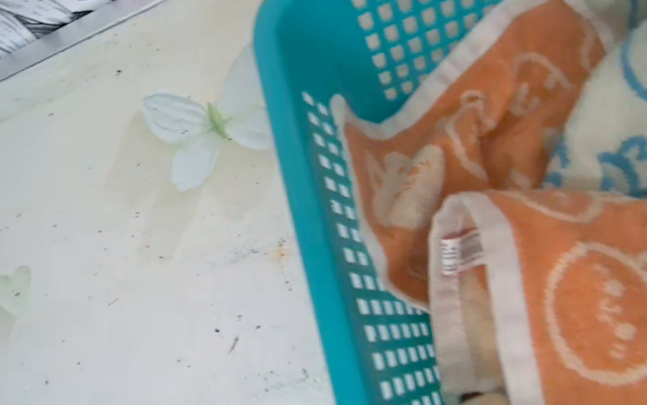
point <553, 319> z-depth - 7.4 inches
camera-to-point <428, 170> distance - 9.8 inches
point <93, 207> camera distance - 14.6 inches
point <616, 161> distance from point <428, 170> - 3.6 inches
